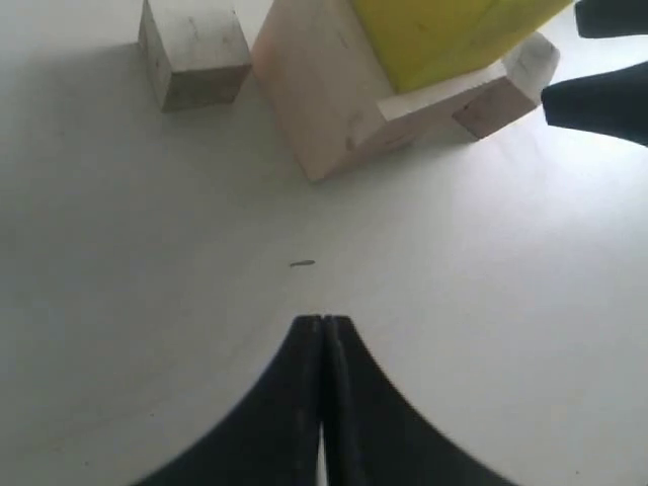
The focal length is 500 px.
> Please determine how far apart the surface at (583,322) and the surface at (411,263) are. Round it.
5 inches.
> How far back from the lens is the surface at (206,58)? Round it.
9 inches.
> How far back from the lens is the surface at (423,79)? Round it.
8 inches.
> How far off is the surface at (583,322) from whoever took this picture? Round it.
13 inches.
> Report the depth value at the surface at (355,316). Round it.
10 inches.
